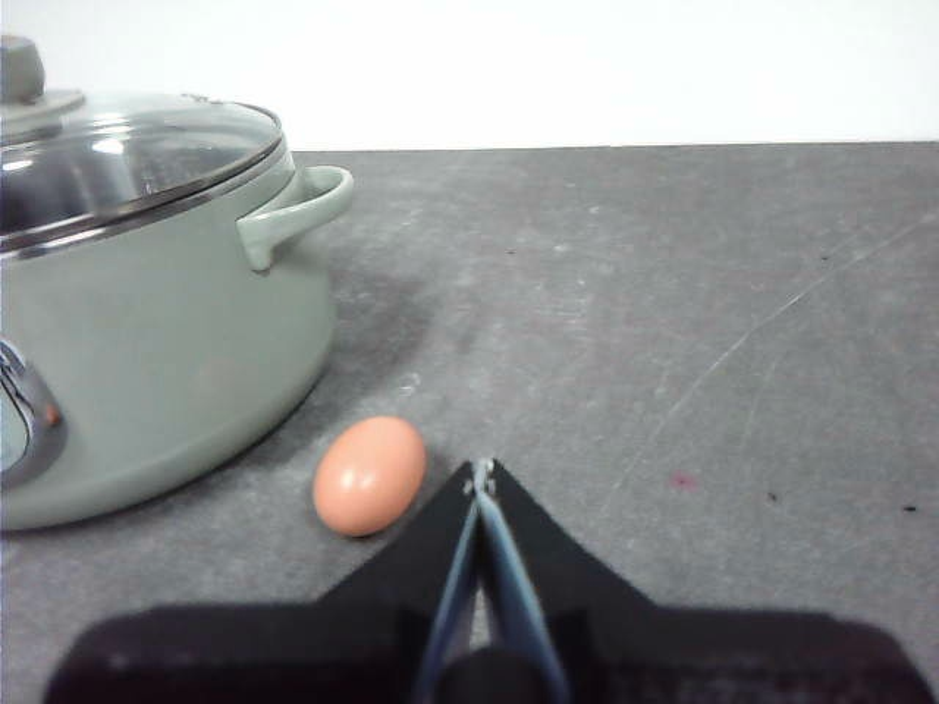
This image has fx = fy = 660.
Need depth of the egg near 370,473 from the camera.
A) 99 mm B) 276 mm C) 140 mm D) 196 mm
B) 276 mm
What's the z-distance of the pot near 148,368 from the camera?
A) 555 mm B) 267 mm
B) 267 mm
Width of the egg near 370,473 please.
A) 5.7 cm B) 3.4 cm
A) 5.7 cm
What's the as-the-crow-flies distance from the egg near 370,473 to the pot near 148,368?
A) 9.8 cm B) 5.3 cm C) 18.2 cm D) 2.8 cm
A) 9.8 cm
